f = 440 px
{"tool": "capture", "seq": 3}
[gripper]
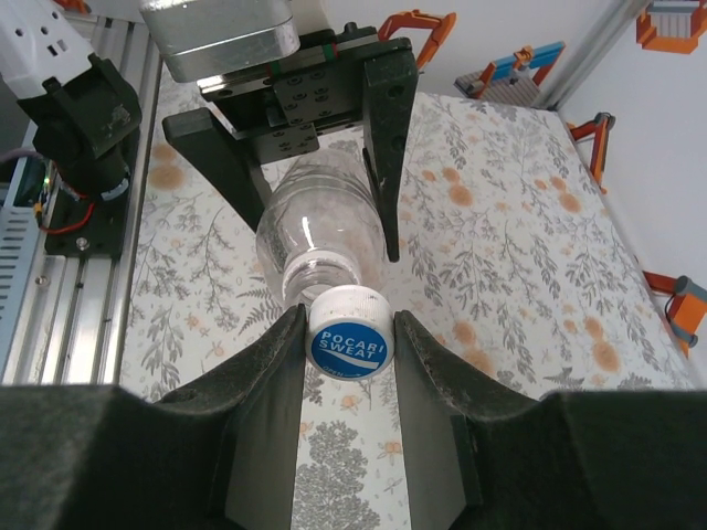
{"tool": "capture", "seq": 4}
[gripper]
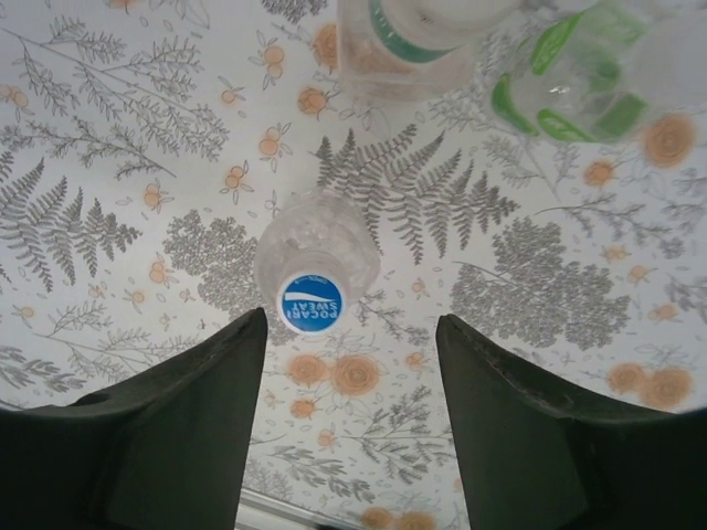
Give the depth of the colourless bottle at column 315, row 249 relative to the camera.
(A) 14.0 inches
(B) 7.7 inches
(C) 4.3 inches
B
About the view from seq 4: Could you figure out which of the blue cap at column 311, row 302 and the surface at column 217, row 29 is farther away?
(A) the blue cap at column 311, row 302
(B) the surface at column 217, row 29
B
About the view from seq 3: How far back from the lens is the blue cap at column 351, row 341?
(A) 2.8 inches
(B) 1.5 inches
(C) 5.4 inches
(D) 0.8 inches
C
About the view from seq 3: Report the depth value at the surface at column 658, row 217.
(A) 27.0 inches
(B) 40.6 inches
A
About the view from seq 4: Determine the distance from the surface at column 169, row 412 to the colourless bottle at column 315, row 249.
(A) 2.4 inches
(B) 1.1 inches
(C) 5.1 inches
C
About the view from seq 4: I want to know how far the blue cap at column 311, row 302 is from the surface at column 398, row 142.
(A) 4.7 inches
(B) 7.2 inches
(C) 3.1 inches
B
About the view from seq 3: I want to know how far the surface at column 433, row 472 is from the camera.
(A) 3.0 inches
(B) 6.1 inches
A
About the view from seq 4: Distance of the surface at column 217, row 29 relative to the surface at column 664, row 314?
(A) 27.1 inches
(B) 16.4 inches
B
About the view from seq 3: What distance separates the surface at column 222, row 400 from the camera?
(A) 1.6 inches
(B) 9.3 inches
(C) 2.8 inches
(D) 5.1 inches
C
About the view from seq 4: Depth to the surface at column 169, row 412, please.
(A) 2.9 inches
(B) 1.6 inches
A
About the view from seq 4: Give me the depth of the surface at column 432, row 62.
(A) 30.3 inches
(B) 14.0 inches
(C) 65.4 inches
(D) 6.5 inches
D
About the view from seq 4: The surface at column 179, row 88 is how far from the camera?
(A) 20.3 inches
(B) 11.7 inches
B
